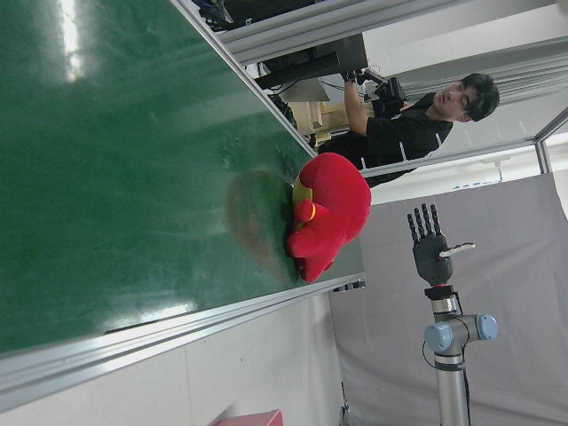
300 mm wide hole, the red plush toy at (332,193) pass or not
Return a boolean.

True

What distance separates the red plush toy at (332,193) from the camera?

579 mm

